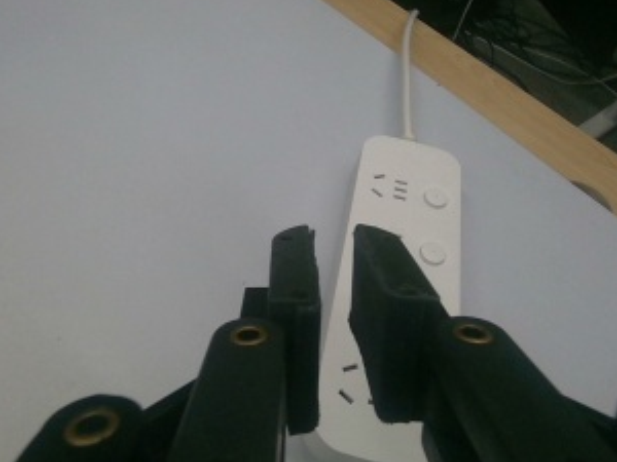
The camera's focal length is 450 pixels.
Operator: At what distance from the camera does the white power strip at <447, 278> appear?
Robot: 0.250 meters
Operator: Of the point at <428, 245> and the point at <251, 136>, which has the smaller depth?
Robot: the point at <428, 245>
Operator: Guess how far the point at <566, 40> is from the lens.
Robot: 1.956 meters
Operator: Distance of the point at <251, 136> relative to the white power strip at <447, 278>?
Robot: 0.174 meters
